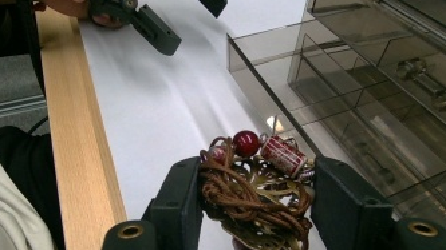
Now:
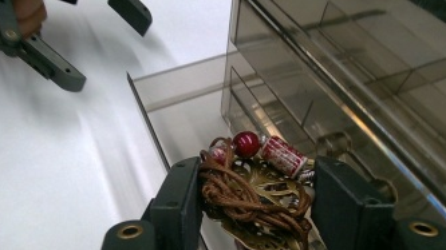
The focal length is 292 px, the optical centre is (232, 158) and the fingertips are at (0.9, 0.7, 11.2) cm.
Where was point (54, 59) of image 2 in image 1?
[159, 23]
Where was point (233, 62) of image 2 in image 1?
[308, 30]
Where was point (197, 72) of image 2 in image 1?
[277, 38]
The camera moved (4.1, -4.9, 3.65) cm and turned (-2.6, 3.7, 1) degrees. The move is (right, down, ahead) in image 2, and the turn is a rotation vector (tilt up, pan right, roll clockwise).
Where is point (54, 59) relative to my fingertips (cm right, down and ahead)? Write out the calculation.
Same point in image 1: (159, 23)
Lens distortion: small
Corrected for the turn = (159, 23) rotated by (2.6, -3.7, -1) degrees = (134, 5)
Disparity in x = 134 - 54 = 80 px
Pixels from centre = 134 - 232 = -98 px
Depth = (focal length * move right - pixels from centre * move ahead) / disparity = (292 * 4.1 - (-98) * 3.65) / 80 = (1197.2 - (-357.7)) / 80 = 1554.9 / 80 = 19.4 cm
Right of the camera = (x - centre x) * depth / focal length = (54 - 232) * 19.4 / 292 = -11.8 cm
Down from the camera = (y - centre y) * depth / focal length = (59 - 158) * 19.4 / 292 = -6.6 cm
Offset = (right, down, depth) - fingertips = (-11.8, -6.6, 19.4) - (0.9, 0.7, 11.2) = (-12.7, -7.3, 8.2) cm
Would closing now pinch that exact spot? no
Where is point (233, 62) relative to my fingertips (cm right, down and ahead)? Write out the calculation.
Same point in image 1: (308, 30)
Lens distortion: small
Corrected for the turn = (308, 30) rotated by (2.6, -3.7, -1) degrees = (287, 15)
Disparity in x = 287 - 233 = 54 px
Pixels from centre = 287 - 232 = 55 px
Depth = (focal length * move right - pixels from centre * move ahead) / disparity = (292 * 4.1 - 55 * 3.65) / 54 = (1197.2 - 200.75) / 54 = 996.45 / 54 = 18.5 cm
Right of the camera = (x - centre x) * depth / focal length = (233 - 232) * 18.5 / 292 = 0.1 cm
Down from the camera = (y - centre y) * depth / focal length = (62 - 158) * 18.5 / 292 = -6.1 cm
Offset = (right, down, depth) - fingertips = (0.1, -6.1, 18.5) - (0.9, 0.7, 11.2) = (-0.8, -6.8, 7.3) cm
Would closing now pinch that exact spot? no
